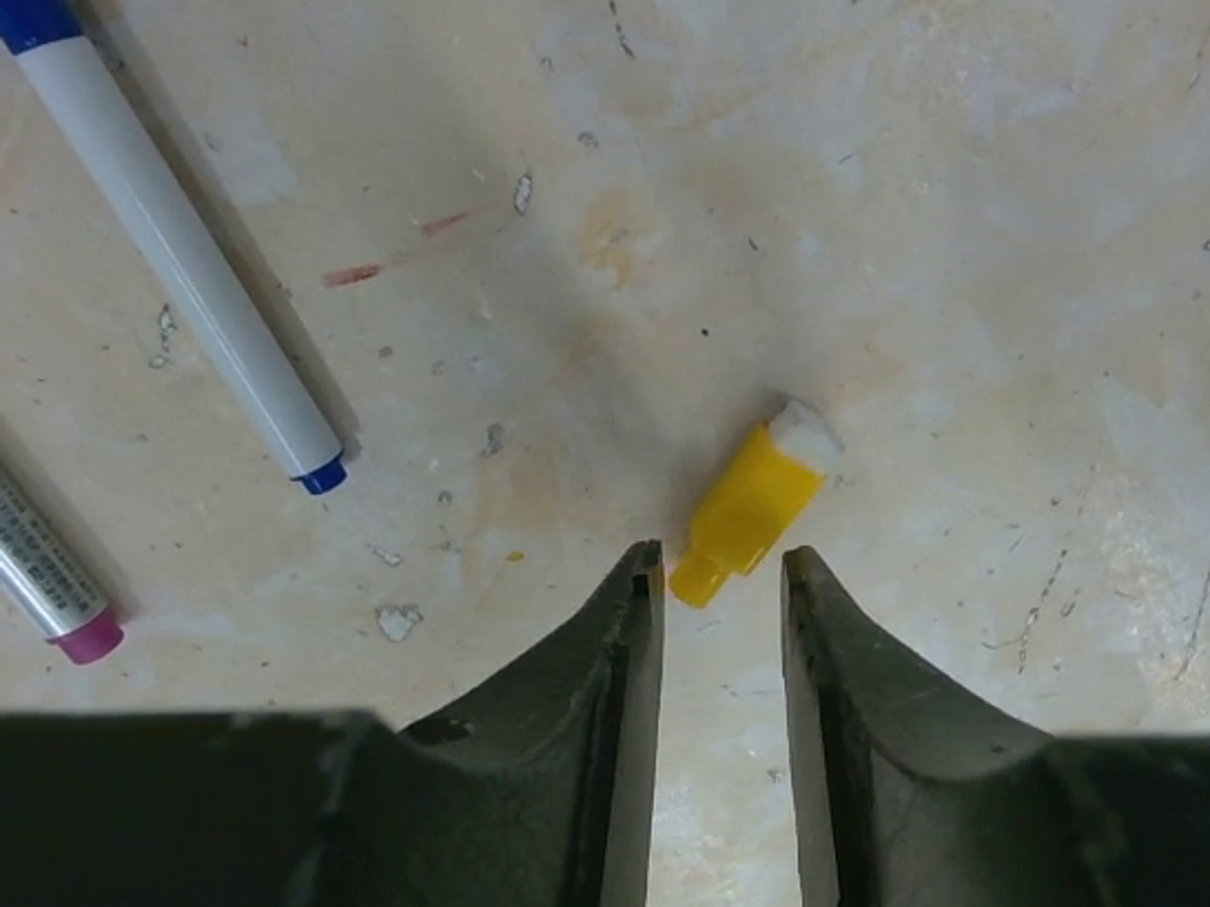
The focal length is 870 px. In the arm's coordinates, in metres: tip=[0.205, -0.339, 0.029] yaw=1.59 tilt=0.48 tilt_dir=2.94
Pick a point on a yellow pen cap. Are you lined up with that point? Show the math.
Yellow pen cap: at (754, 506)
Spot straight below the gripper: (722, 552)
Error right in the picture ~ 0.005 m
Error up in the picture ~ 0.009 m
Picture right, in the arm's axes = (cos(yaw), sin(yaw)) = (cos(1.59), sin(1.59)) = (-0.019, 1.000)
Picture up, in the arm's axes = (-sin(yaw), cos(yaw)) = (-1.000, -0.019)
Move = error right * picture right + error up * picture up = 0.005 * (-0.019, 1.000) + 0.009 * (-1.000, -0.019) = (-0.009, 0.005) m
Target = tip + move = (0.205, -0.339) + (-0.009, 0.005) = (0.196, -0.334) m
Distance to move = sqrt((-0.009)**2 + 0.005**2) = 0.010 m
Lined up (within 0.02 m)? 0.010 < 0.02, so yes
